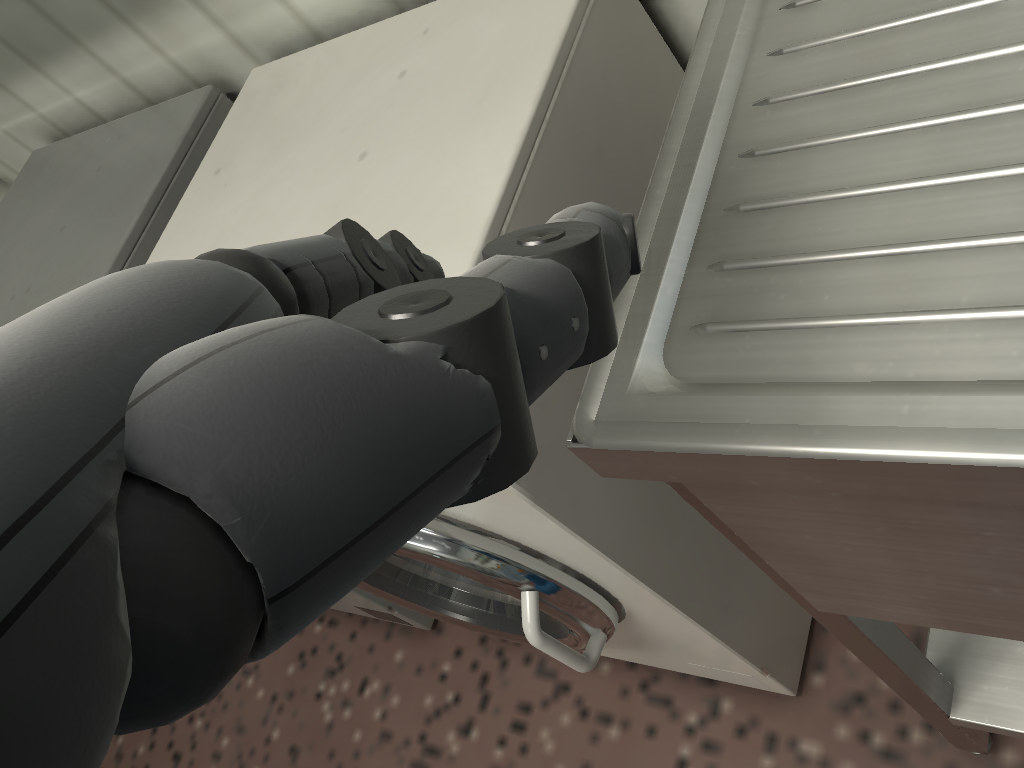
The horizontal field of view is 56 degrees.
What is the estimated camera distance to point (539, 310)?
0.129 m

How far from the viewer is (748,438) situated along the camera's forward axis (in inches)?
20.20

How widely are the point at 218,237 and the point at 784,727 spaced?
991 mm

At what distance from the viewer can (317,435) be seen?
0.303ft

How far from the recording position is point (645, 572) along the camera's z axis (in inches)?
40.60

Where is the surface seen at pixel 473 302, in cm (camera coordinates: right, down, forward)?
(-0.5, -1.0, 11.5)

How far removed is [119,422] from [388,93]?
3.437ft

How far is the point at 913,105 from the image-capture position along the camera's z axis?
0.572m

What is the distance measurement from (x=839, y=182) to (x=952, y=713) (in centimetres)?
71.6

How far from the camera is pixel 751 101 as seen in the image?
2.154 ft

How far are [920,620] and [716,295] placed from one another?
304mm

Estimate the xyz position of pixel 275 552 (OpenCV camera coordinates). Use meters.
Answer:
(-0.021, 0.015, 0.087)

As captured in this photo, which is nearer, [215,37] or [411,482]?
[411,482]

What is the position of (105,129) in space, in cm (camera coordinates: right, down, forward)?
(-68.3, -42.8, 161.5)

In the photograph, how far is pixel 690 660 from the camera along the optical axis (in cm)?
131.8

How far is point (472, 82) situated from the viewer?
97.9 cm

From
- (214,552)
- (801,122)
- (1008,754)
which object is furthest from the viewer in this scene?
(1008,754)

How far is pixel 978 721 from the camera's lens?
3.331ft

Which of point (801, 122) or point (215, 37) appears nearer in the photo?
point (801, 122)

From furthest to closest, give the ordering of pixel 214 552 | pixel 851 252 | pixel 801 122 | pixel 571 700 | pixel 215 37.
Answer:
1. pixel 571 700
2. pixel 215 37
3. pixel 801 122
4. pixel 851 252
5. pixel 214 552

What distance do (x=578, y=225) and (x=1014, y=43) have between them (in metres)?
0.515

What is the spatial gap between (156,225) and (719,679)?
3.383 ft

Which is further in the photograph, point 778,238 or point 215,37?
point 215,37
